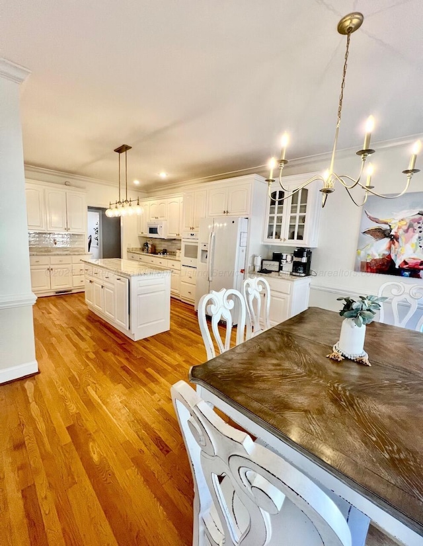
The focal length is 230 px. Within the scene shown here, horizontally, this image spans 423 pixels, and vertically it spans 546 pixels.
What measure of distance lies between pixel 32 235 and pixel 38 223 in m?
0.47

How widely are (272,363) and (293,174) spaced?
338 centimetres

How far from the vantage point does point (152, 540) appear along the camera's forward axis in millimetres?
1079

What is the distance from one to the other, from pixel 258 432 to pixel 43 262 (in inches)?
204

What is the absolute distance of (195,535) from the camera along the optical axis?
77 centimetres

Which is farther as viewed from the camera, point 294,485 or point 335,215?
point 335,215

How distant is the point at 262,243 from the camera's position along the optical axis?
150 inches

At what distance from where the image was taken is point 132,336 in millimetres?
3004

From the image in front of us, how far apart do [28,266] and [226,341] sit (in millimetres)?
1913

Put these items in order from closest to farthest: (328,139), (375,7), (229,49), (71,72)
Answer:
(375,7) → (229,49) → (71,72) → (328,139)

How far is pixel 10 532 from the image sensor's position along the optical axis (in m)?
1.07

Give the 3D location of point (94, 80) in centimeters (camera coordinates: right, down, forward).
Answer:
(-97, -159, 190)

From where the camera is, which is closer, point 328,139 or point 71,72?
point 71,72

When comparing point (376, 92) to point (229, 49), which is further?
point (376, 92)

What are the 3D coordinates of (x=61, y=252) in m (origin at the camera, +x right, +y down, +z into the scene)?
(-3.38, -0.45, 5.16)

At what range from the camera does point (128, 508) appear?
1192 mm

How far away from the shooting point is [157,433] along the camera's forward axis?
164cm

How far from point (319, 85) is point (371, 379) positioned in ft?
7.00

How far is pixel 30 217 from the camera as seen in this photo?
14.5 feet

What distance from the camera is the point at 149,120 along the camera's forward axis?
251 centimetres

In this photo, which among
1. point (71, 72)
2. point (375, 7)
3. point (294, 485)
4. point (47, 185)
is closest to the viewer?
point (294, 485)

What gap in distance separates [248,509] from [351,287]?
327 centimetres

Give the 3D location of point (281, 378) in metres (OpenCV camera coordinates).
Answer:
(0.33, 0.49, 1.07)
